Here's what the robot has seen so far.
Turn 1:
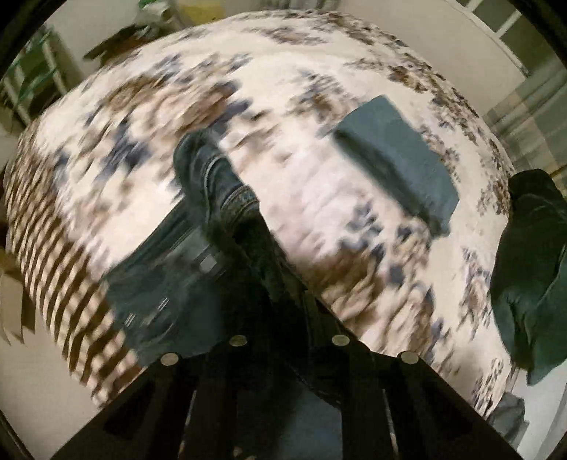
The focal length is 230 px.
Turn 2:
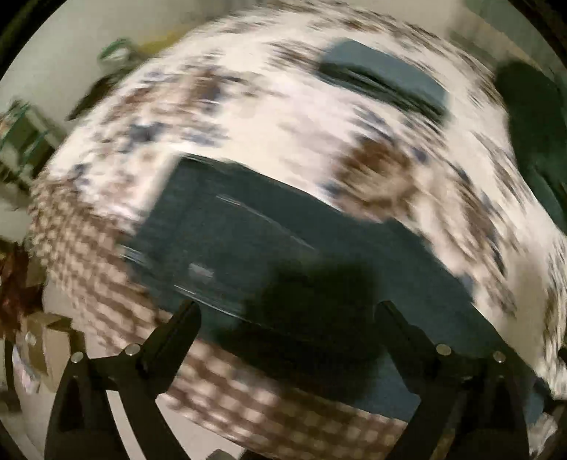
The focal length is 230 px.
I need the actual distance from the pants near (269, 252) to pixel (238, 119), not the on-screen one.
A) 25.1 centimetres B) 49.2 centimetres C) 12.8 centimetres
A
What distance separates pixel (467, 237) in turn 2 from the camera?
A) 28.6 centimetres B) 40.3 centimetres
A
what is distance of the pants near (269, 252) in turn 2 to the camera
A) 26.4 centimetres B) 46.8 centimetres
A
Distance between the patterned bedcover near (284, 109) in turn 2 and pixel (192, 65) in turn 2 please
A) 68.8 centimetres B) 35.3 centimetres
B
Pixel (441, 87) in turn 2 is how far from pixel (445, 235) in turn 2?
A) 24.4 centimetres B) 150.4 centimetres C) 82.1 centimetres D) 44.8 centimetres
D
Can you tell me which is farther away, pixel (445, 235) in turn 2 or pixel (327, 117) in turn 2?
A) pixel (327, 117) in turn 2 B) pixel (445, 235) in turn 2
A
